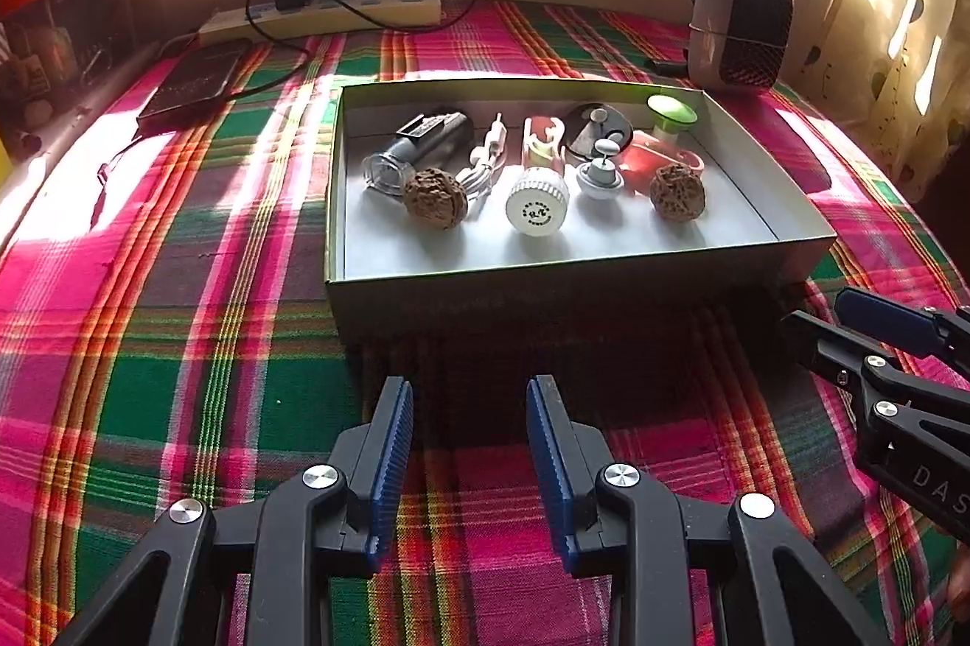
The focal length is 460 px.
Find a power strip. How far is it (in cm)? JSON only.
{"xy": [407, 8], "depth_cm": 39.4}
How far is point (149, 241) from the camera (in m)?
0.198
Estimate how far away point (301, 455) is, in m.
0.137
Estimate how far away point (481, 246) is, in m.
0.203
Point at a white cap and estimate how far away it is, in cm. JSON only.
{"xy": [539, 201], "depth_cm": 19.4}
